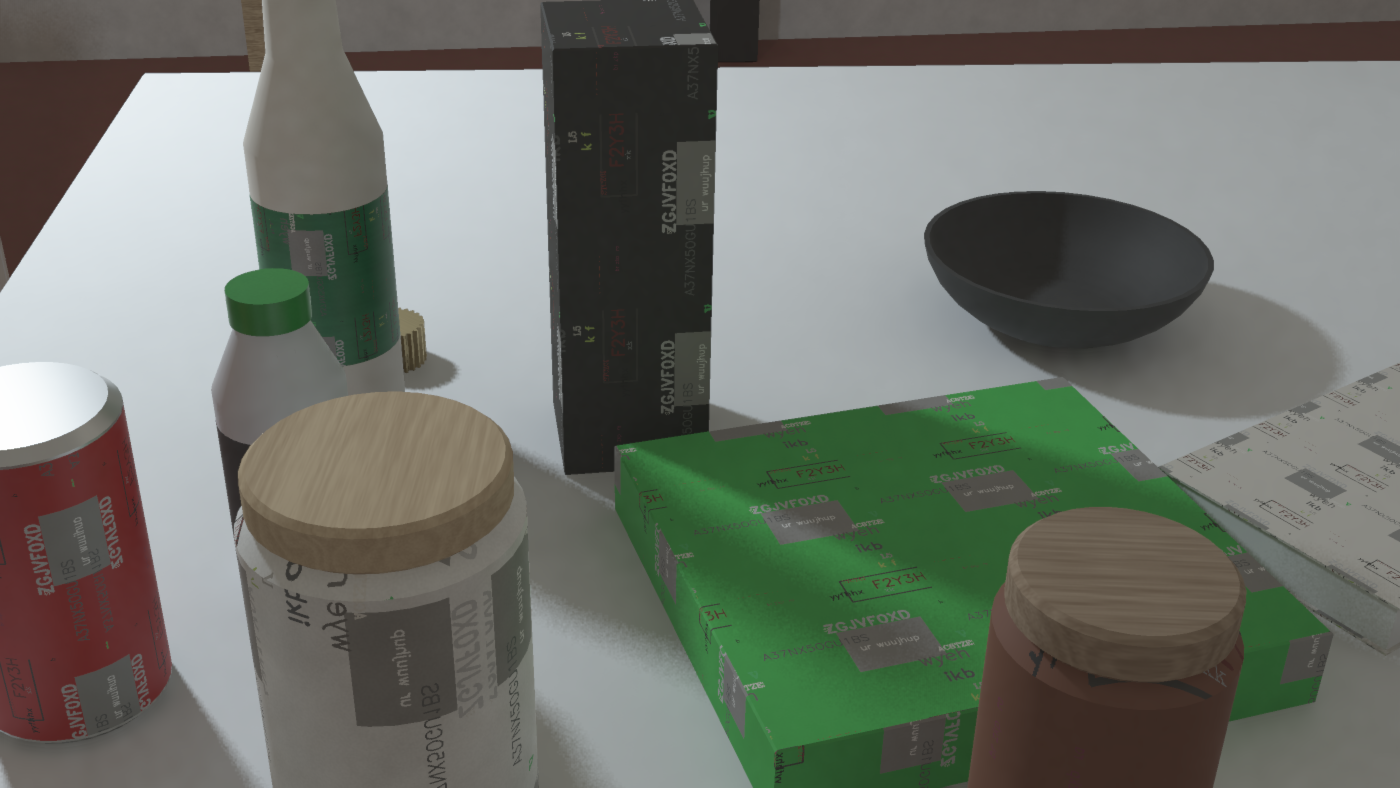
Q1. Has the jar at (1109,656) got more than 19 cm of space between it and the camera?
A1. Yes.

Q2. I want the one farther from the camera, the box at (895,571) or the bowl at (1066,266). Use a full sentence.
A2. Out of the box at (895,571) and the bowl at (1066,266), the one further from the camera is the bowl.

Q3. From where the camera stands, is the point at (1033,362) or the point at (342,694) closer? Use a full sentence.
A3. The nearer to the camera, of the point at (1033,362) and the point at (342,694), is the point at (342,694).

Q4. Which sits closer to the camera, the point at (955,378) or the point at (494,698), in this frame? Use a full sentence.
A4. Of the two, the point at (955,378) and the point at (494,698), the one nearest the camera is the point at (494,698).

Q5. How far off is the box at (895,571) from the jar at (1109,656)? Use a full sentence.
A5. Measured in 3D, the distance from the jar at (1109,656) to the box at (895,571) is 20.6 cm.

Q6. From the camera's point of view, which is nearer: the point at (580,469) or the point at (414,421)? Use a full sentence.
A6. Looking at the point at (580,469) and the point at (414,421), the camera sits closer to the point at (414,421).

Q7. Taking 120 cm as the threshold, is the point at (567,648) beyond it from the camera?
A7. No.

